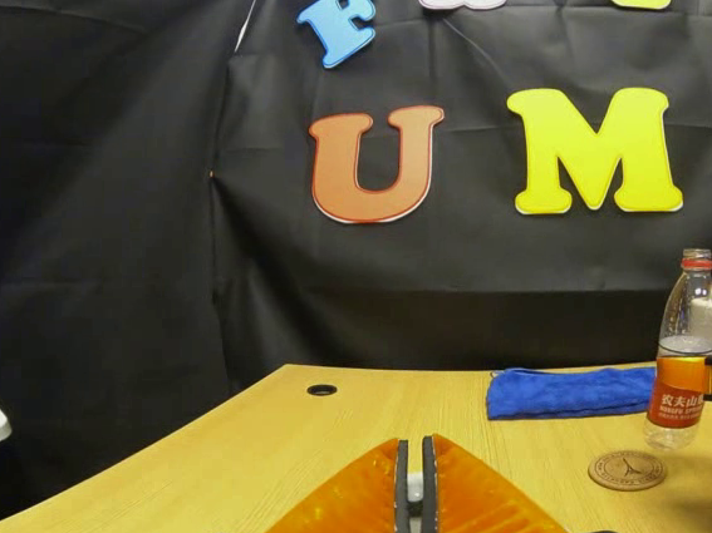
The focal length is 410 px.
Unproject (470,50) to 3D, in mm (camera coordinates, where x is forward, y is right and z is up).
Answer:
(773, 240, 569)

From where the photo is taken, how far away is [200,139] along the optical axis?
91.9 cm

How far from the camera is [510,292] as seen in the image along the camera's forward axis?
0.705 meters

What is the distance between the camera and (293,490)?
0.350 meters

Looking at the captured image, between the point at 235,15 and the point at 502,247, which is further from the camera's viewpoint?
the point at 235,15

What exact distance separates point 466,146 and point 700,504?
0.788 m

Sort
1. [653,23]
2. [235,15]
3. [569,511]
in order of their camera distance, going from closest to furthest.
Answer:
[569,511] < [653,23] < [235,15]

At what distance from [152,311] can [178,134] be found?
47.0 centimetres

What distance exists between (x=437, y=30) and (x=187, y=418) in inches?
47.10

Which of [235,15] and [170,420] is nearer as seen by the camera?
[170,420]

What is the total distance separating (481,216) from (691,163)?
46.3 centimetres

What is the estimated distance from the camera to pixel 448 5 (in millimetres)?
799

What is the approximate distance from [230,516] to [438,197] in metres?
0.704

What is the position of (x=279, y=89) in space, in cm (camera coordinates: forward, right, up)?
(96.2, -21.9, 52.9)

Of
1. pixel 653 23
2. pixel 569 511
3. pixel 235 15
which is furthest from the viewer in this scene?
pixel 235 15

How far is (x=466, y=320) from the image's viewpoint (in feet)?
2.433

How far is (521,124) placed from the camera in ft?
2.358

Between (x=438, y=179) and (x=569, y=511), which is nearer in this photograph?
(x=569, y=511)

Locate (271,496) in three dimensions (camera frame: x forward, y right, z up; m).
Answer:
(0.337, -0.095, -0.258)

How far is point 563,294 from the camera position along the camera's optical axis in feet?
2.186

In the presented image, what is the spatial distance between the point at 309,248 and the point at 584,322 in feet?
1.935

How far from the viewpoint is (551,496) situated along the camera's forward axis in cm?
29.9

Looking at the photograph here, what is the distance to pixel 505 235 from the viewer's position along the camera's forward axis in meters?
0.719
